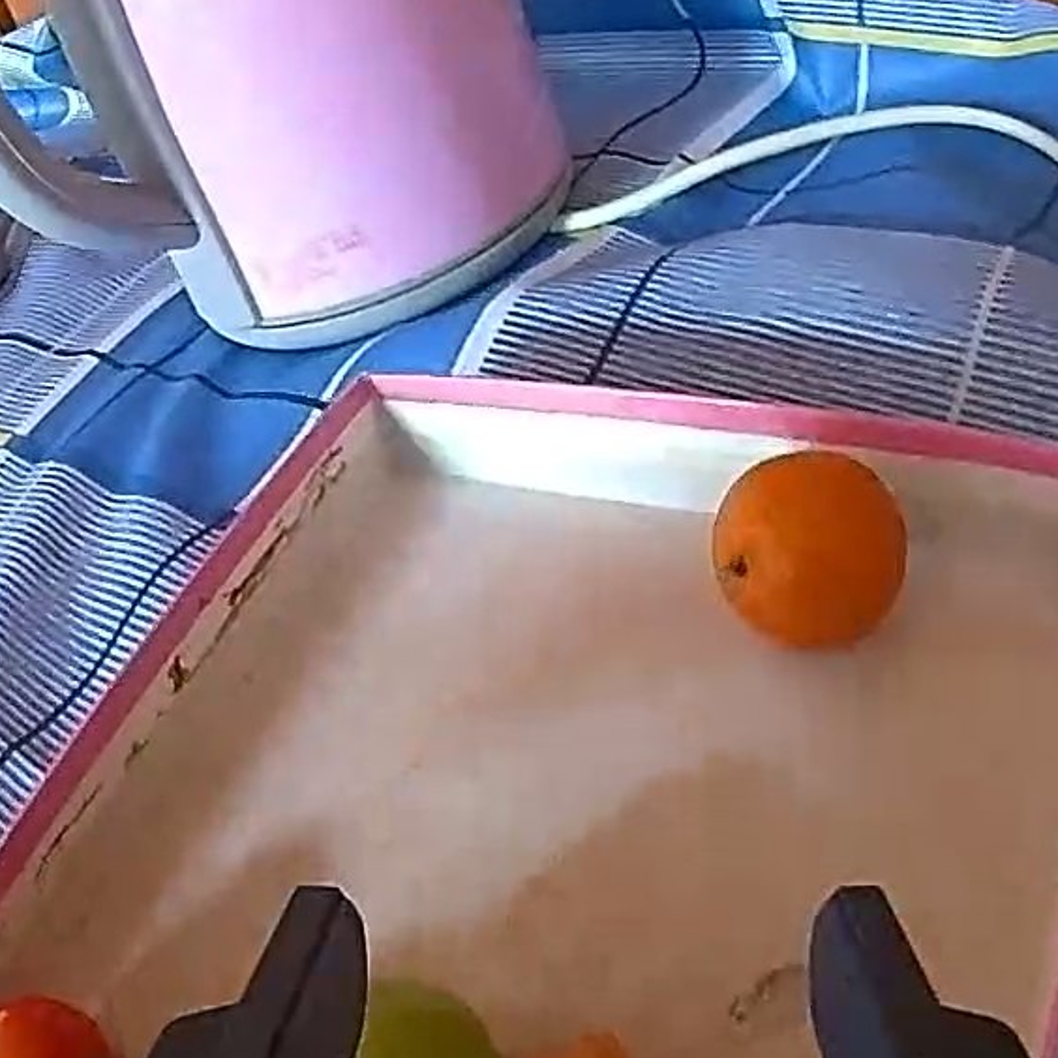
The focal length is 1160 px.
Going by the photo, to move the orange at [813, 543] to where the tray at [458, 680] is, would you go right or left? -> left
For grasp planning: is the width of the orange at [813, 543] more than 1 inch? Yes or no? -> yes
